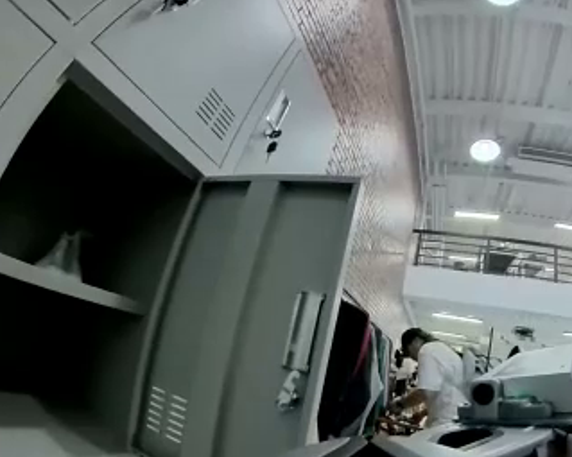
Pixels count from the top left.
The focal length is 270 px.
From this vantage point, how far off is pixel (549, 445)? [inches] Approx. 2.7 inches.
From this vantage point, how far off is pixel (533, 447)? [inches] Approx. 2.6 inches.
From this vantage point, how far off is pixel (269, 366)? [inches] Approx. 10.9 inches.
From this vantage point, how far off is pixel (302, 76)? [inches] Approx. 27.5 inches.
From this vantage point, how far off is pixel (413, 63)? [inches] Approx. 153.7 inches.
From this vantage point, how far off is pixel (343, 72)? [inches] Approx. 78.4 inches.
